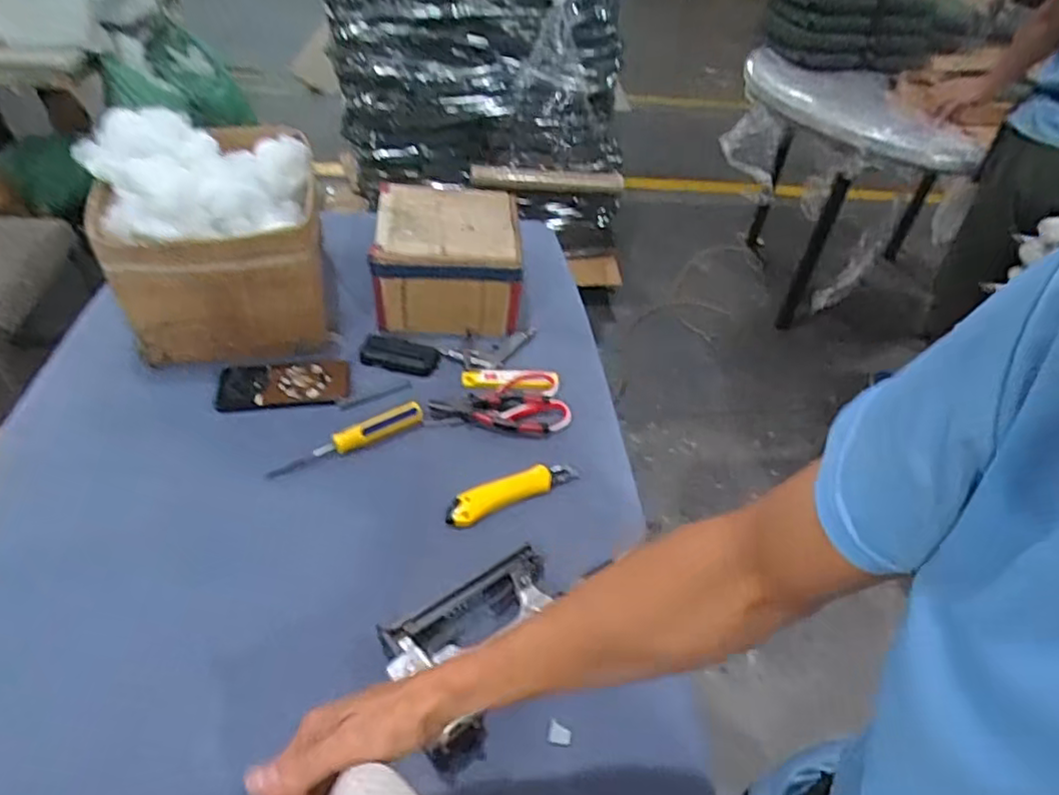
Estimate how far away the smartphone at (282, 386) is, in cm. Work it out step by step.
Edges: (216, 391), (351, 380)
Real size across the line of sight ~ 17.8 cm
Size in the image = sqrt((351 - 216)**2 + (391 - 380)**2) = 135 px
Focal length ~ 630 px
Depth = focal length * real size / size in the image = 630 * 17.8 / 135 = 83.1 cm
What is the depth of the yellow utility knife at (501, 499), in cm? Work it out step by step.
Edges: (445, 521), (569, 467)
Real size across the line of sight ~ 15.9 cm
Size in the image = sqrt((569 - 445)**2 + (521 - 467)**2) = 135 px
Depth = focal length * real size / size in the image = 630 * 15.9 / 135 = 74.2 cm
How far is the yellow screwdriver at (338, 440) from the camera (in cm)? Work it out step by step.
Edges: (266, 476), (423, 410)
Real size across the line of sight ~ 20.9 cm
Size in the image = sqrt((423 - 266)**2 + (476 - 410)**2) = 170 px
Depth = focal length * real size / size in the image = 630 * 20.9 / 170 = 77.5 cm
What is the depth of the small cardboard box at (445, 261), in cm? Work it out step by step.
Edges: (368, 261), (523, 261)
Real size across the line of sight ~ 24.0 cm
Size in the image = 523 - 368 = 155 px
Depth = focal length * real size / size in the image = 630 * 24.0 / 155 = 97.5 cm
